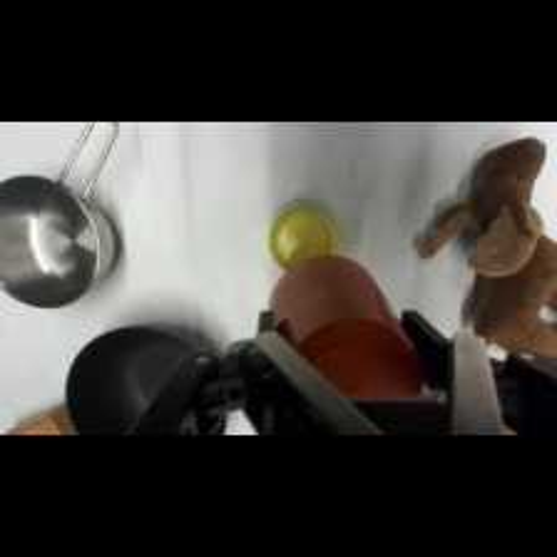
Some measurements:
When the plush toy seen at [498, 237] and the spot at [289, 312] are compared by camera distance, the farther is the plush toy seen at [498, 237].
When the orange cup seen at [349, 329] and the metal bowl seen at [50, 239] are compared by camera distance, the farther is the metal bowl.
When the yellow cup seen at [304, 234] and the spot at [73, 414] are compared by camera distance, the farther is the spot at [73, 414].
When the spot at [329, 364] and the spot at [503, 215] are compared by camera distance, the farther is the spot at [503, 215].
